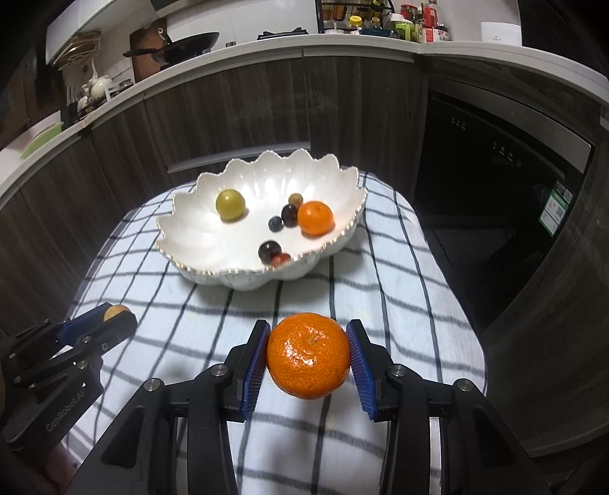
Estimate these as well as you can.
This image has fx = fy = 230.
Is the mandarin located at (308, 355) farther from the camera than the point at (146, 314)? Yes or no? No.
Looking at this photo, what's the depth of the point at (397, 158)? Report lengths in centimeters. Approximately 76.7 cm.
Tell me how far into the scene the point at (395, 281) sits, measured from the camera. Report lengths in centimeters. Approximately 24.9 cm.
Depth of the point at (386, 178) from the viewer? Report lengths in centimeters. Approximately 83.5 cm.
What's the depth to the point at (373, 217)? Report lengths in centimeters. Approximately 32.9 cm.
